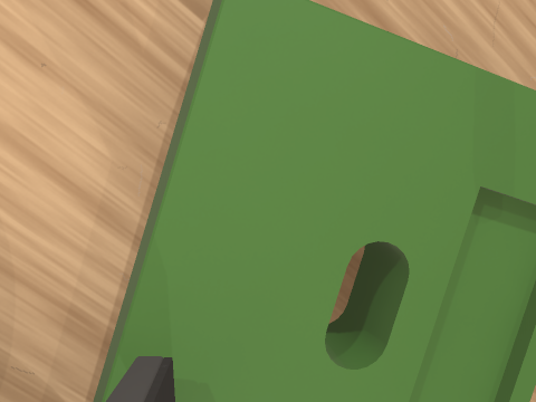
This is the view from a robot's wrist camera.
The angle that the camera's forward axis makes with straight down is 14°.
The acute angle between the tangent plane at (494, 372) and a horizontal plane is 0°.
